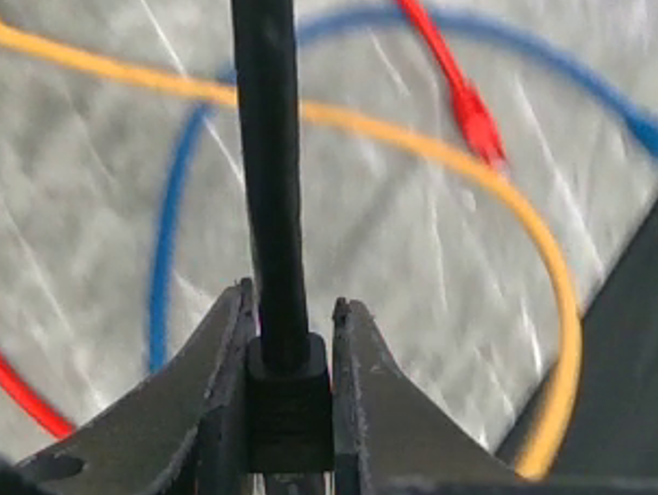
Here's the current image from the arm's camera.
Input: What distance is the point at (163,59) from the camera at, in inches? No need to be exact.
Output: 12 in
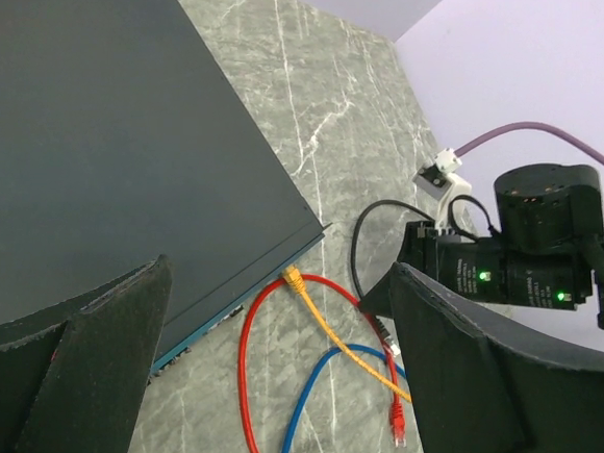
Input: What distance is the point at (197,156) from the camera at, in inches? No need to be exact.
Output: 14 in
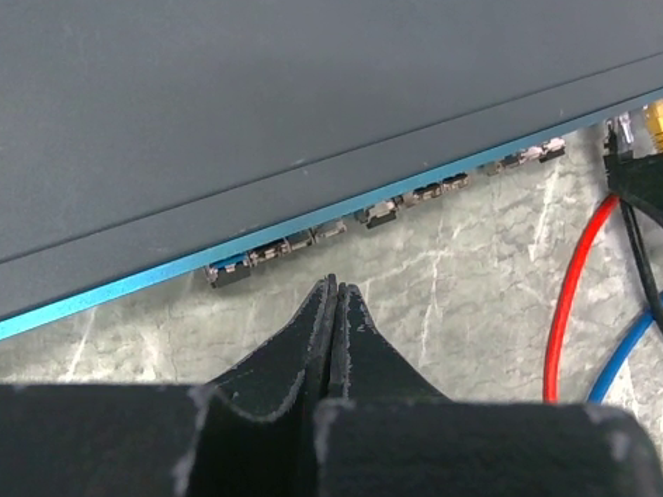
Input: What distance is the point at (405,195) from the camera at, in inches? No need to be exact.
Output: 8 in
